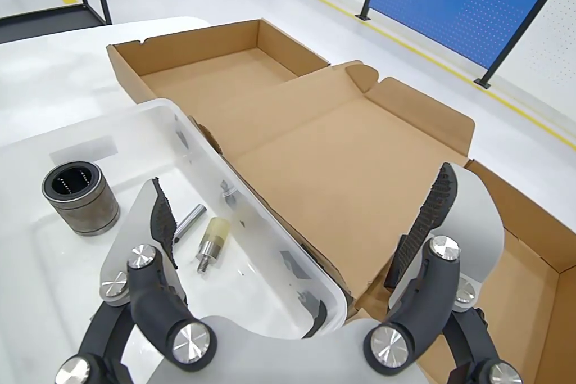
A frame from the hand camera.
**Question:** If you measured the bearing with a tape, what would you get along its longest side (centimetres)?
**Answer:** 8.1

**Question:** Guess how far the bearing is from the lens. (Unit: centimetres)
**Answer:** 25.6

